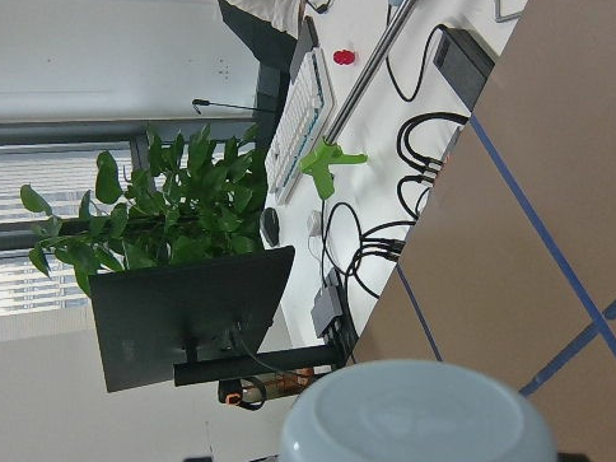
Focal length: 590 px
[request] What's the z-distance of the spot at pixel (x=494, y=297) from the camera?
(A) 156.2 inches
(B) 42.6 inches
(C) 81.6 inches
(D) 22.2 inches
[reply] (D) 22.2 inches
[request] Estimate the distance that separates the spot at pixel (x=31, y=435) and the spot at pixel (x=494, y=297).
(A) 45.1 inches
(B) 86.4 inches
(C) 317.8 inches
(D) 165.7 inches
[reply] (B) 86.4 inches
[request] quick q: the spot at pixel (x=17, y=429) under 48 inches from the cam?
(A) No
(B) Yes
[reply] (A) No
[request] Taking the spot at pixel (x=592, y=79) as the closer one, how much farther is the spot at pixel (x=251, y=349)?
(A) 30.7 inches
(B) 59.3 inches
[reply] (A) 30.7 inches
